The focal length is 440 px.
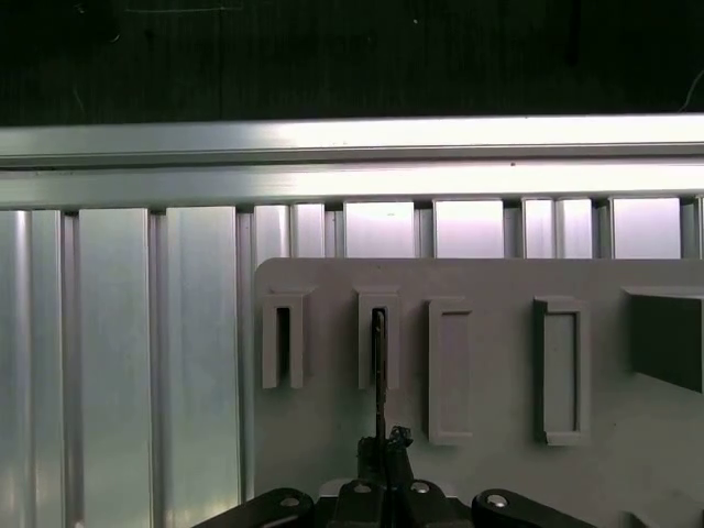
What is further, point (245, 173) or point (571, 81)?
point (571, 81)

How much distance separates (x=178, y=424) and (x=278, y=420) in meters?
0.045

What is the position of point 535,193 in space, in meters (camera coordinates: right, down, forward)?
(0.082, -0.034, 0.193)

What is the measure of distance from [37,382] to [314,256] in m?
0.135

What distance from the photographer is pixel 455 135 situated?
19.1 centimetres

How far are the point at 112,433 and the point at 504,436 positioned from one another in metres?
0.171

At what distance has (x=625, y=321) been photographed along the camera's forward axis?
0.609 feet

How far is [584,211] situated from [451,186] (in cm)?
6.0

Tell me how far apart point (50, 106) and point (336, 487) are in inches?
46.11

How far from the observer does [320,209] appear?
192mm

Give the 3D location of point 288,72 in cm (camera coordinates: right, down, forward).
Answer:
(-13.9, -44.5, 97.6)

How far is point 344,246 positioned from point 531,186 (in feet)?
0.286

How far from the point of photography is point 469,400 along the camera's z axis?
18.4 cm

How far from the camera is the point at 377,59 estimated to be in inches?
38.63

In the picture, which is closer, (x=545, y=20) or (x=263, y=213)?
(x=263, y=213)

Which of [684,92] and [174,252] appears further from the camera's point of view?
[684,92]

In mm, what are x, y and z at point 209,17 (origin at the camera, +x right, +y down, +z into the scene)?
(-318, -571, 973)

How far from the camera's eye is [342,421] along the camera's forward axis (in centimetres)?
18.6

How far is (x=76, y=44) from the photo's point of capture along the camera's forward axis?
3.183ft

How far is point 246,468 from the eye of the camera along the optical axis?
0.191m

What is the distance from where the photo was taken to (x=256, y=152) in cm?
19.1
